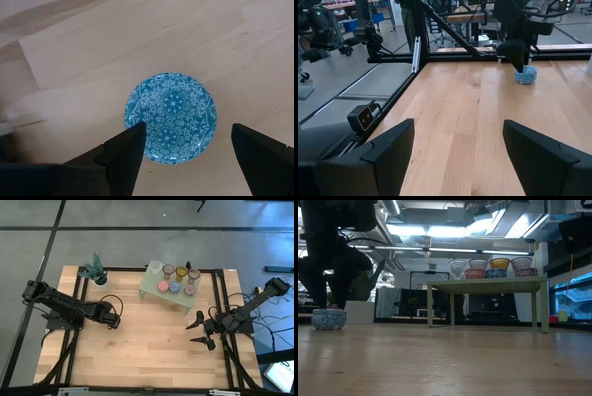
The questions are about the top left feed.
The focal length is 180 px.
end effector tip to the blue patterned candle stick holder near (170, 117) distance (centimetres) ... 1.5
